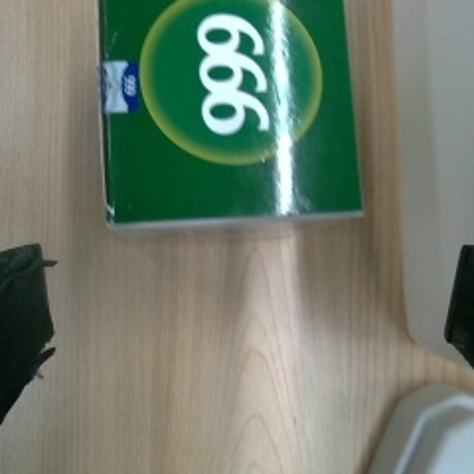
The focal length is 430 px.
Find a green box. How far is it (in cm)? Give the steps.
Pixel: (230, 135)
Opposite edges: (102, 114), (351, 108)
Apparent span = √((351 − 102)² + (114 − 108)²) = 249 px
Real span ≈ 7.3 cm
Distance = focal length × real span ÷ apparent span = 430 × 7.3 ÷ 249 = 12.6 cm
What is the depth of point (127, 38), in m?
0.12
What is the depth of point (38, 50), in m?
0.20
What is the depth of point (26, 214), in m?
0.19
